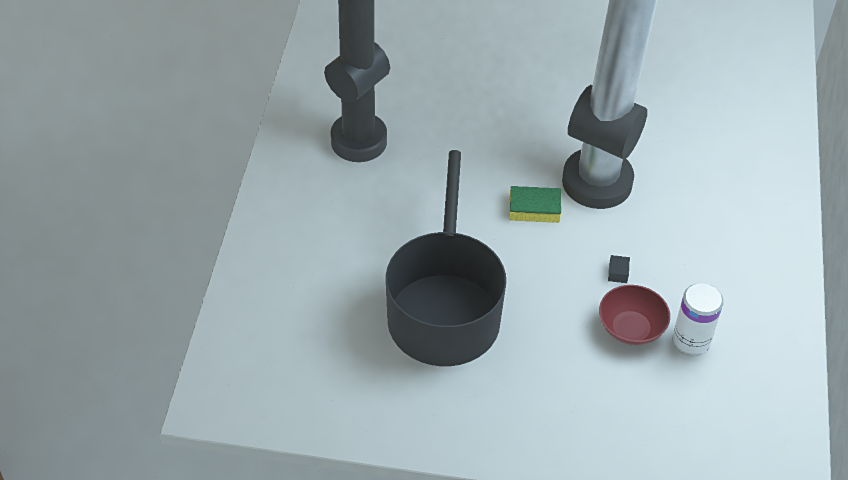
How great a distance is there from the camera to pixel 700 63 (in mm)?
2800

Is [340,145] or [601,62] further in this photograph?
[340,145]

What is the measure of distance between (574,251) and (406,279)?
0.313 m

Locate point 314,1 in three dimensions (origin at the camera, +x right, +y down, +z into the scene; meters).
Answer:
(-0.229, -0.498, 2.898)

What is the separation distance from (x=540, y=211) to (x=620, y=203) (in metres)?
0.159

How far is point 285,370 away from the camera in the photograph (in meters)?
2.305

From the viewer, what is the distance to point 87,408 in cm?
323.9

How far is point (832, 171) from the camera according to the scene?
10.417 ft

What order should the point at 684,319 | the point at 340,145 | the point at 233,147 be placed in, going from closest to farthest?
the point at 684,319
the point at 340,145
the point at 233,147

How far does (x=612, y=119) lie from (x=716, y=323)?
0.398 metres

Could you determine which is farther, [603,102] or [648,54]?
[648,54]

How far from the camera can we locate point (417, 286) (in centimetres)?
241.8

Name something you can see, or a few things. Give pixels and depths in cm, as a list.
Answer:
- sponge (535, 204): 250.9 cm
- can (697, 319): 226.0 cm

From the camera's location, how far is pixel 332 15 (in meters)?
2.871

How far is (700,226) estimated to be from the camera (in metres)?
2.524

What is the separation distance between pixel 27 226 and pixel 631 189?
1744 millimetres

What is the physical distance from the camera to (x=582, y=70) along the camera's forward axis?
2.780m

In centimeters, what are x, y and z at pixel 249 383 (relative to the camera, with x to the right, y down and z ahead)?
(-28.8, 23.6, 228.7)
